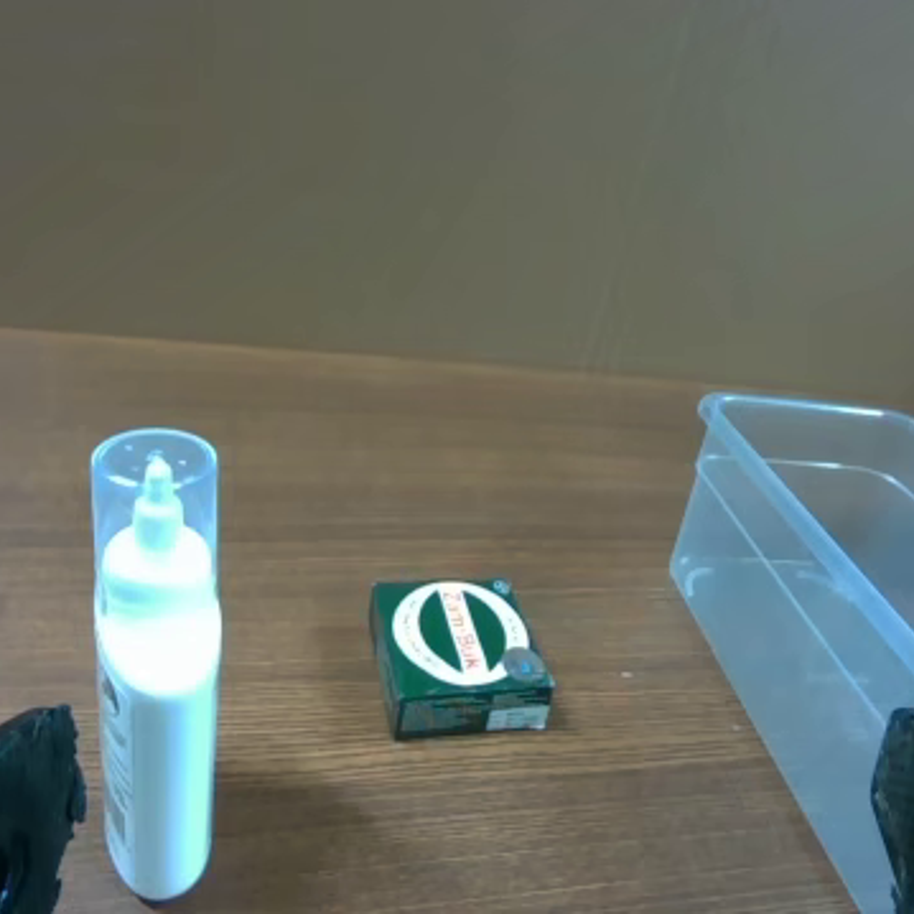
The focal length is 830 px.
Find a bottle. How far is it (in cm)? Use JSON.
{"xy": [151, 464], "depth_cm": 20.7}
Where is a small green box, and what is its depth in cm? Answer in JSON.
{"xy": [467, 681], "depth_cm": 31.6}
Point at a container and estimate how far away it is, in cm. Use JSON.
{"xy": [864, 619], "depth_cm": 27.7}
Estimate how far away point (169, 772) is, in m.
0.217
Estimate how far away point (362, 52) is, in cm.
50.9
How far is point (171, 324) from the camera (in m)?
0.577
